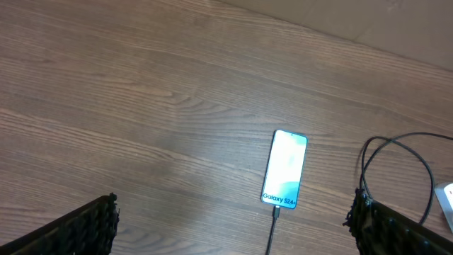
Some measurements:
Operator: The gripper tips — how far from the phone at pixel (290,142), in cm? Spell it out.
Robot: Forty-three centimetres.
